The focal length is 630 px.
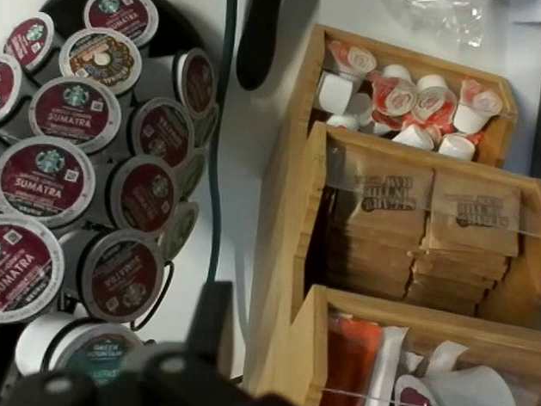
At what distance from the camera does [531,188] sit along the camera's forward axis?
0.434m

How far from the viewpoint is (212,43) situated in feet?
1.746

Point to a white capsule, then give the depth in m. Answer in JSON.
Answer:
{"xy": [468, 403], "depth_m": 0.303}

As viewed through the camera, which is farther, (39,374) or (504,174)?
(504,174)

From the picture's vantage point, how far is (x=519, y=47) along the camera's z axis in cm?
51.7

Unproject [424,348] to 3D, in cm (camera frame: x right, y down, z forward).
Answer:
(8.2, 7.8, 33.2)

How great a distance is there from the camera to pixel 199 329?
13.0 cm

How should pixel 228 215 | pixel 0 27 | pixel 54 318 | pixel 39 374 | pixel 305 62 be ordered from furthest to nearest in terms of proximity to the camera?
pixel 228 215
pixel 0 27
pixel 305 62
pixel 54 318
pixel 39 374

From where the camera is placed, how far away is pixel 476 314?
46.9 centimetres

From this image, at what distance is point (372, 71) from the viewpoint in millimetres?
505

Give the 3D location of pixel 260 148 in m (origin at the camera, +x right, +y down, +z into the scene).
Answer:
(-0.009, -0.051, 0.597)

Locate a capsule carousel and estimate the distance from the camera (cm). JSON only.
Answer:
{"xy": [46, 175], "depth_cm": 33.1}

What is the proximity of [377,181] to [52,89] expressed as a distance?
0.209 metres

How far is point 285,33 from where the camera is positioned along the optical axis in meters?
0.521

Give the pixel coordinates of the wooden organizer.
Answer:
(278, 271)

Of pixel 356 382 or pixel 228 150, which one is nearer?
pixel 356 382

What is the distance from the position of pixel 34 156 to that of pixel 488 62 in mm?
372

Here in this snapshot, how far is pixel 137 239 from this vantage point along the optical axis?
33.4 cm

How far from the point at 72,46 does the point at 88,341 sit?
8.49 inches

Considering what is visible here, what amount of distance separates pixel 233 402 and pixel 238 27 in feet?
1.460
